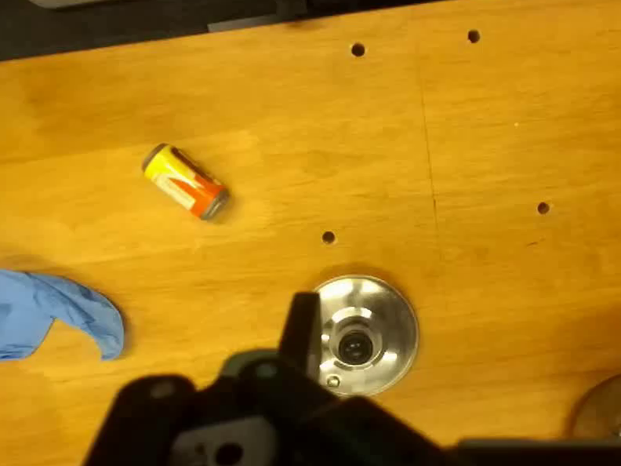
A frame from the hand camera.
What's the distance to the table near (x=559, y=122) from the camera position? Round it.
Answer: about 40 centimeters
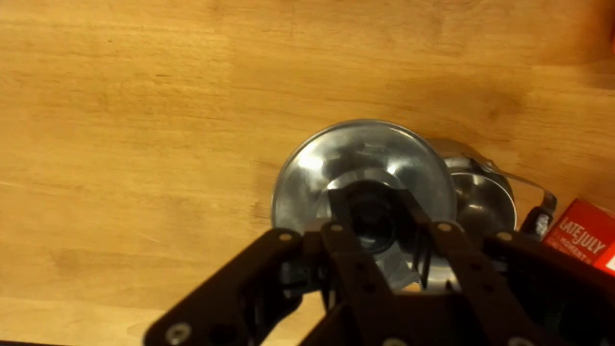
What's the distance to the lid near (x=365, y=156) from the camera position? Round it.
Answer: about 17 centimeters
